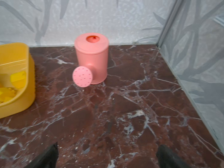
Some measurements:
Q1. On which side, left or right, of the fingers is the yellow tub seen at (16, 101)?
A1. Left

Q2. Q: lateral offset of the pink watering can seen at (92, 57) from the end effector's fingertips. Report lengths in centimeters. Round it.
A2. 3cm left

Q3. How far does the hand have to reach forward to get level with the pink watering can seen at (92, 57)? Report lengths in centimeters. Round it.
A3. About 21cm

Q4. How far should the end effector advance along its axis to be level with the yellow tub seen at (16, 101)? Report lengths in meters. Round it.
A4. About 0.15m

